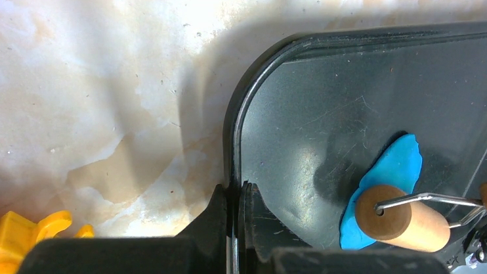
Q: Moving sideways at a steady speed, the black tray near x=341, y=91 would exit the picture quickest by heading which way, left or right?
A: Right.
Q: Does hugging the left side of the frame give more or less clearance from the black tray near x=341, y=91 than hugging the right side?
A: More.
